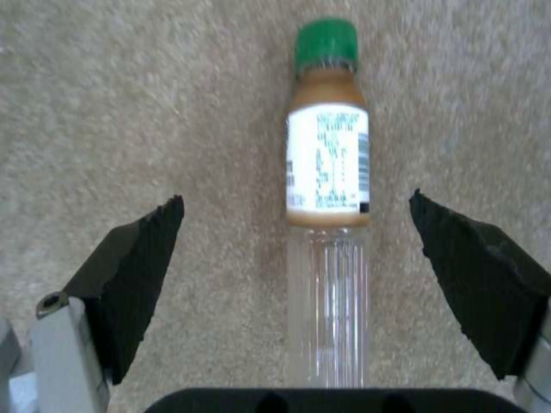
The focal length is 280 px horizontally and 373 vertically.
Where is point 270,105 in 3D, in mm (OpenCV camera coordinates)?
(-5, -60, 218)

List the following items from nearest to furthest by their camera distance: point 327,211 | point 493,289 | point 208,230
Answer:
point 493,289, point 327,211, point 208,230

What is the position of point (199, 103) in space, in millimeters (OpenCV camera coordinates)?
(-58, -59, 209)

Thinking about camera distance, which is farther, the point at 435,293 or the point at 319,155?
the point at 435,293

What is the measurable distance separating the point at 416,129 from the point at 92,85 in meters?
0.26

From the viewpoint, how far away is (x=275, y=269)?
0.22 m

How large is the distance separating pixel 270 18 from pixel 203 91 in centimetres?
6.7

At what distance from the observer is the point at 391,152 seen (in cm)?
23.7

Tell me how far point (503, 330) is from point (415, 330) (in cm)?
18.6

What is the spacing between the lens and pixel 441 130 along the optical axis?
9.62 inches

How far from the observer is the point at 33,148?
0.19 metres

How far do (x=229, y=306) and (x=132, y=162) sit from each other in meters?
0.11

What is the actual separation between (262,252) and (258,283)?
1.8cm

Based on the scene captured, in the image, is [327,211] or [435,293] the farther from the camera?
[435,293]

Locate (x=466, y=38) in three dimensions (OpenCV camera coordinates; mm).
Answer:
(168, -113, 246)

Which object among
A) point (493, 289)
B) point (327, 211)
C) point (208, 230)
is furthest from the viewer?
point (208, 230)

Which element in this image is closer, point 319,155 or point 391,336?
point 319,155

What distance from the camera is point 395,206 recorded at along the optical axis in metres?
0.24

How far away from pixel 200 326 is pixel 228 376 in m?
0.04

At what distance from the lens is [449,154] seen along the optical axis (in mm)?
246

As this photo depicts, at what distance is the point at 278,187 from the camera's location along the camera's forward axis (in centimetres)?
22.1

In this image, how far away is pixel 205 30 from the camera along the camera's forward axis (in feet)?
0.68

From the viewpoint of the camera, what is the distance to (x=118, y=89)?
199mm
